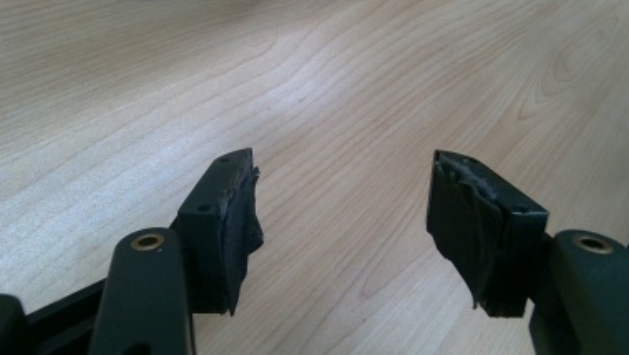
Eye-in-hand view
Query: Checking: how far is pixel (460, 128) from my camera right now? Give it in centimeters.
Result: approx. 23.6 cm
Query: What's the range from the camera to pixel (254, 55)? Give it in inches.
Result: approx. 7.3 in
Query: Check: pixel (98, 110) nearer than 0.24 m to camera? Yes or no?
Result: yes
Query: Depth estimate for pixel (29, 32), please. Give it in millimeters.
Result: approx. 144 mm
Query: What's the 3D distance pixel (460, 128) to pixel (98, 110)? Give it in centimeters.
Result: approx. 20.5 cm
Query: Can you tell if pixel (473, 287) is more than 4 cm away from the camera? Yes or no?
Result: yes
